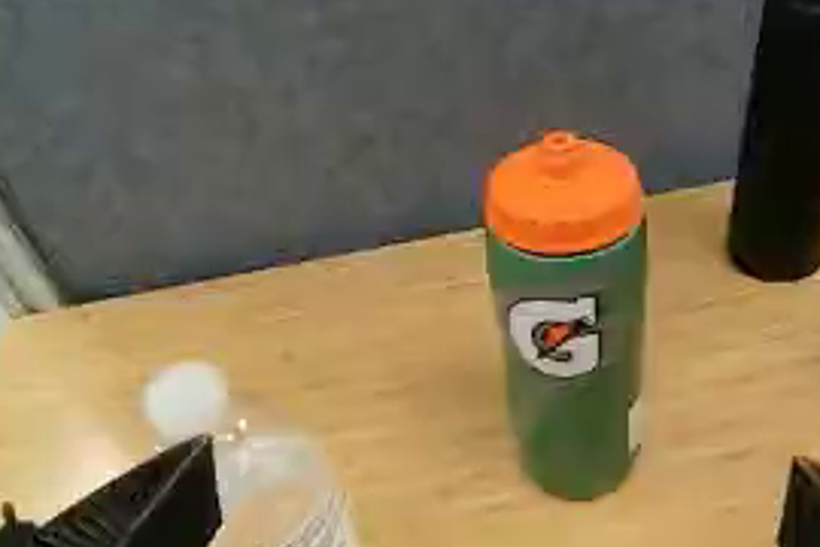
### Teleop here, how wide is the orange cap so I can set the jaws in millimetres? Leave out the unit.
65

